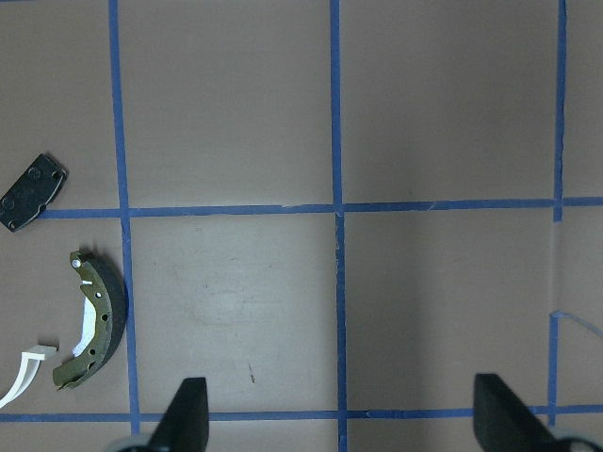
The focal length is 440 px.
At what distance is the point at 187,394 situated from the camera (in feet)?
0.43

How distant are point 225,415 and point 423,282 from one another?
27.4 centimetres

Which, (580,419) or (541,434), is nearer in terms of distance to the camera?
(541,434)

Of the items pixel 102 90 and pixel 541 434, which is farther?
pixel 102 90

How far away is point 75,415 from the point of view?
19.93 inches

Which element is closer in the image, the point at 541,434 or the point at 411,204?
the point at 541,434

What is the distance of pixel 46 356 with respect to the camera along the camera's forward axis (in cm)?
48.6

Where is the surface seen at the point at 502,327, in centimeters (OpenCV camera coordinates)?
(22.5, 11.3, 49.5)

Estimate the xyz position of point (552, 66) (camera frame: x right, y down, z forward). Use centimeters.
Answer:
(26.9, -17.5, 47.2)

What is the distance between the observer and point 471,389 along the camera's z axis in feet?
1.64

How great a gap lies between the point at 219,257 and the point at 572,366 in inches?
16.59

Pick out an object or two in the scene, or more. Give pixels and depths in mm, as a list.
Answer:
- plate [33,190]: 476 mm
- brake shoe [93,319]: 484 mm

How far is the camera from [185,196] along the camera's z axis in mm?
486

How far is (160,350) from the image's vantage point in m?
0.50

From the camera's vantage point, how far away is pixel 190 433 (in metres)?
0.12

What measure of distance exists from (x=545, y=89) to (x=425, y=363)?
12.99 inches

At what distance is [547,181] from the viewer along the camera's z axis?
482mm

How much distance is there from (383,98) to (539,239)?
23.4 centimetres
